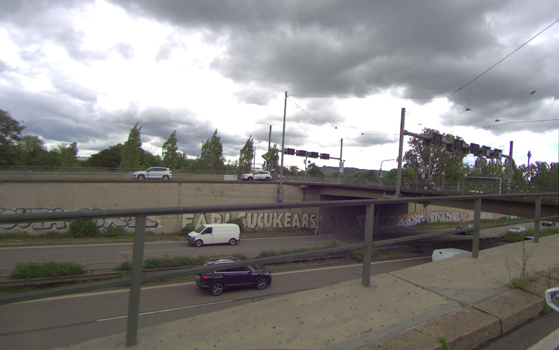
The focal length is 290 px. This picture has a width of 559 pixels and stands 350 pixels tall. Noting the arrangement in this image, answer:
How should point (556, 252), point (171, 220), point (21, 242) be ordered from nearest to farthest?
point (556, 252), point (21, 242), point (171, 220)

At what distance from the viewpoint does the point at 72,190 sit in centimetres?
2744

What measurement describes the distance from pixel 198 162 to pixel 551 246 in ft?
142

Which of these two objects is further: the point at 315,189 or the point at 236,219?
the point at 315,189

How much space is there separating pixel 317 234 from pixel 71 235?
2642 centimetres

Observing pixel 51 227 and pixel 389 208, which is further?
pixel 389 208

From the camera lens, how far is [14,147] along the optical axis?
32.4 meters

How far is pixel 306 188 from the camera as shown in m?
41.3

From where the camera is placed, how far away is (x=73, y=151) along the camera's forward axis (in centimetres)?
3622

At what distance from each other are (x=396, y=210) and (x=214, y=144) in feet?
114

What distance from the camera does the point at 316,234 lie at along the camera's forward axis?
37.0 metres

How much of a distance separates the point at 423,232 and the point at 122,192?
41.3 metres

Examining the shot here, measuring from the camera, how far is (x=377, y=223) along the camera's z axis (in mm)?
49281

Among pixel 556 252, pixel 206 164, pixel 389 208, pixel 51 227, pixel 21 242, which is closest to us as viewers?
pixel 556 252

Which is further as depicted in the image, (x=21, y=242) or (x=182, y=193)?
(x=182, y=193)

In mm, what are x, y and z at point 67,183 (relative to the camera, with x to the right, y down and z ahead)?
(-20326, 560, 27190)

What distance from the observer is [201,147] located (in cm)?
4494

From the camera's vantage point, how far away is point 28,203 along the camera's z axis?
2585 cm

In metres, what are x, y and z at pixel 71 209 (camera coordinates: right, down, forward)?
(-20.07, 2.95, 27.43)

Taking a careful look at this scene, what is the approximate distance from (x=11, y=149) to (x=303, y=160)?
34.1 metres

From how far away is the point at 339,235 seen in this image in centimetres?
3746

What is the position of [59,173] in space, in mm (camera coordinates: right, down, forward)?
(-20919, -289, 26954)

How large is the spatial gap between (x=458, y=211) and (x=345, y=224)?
37.1 meters
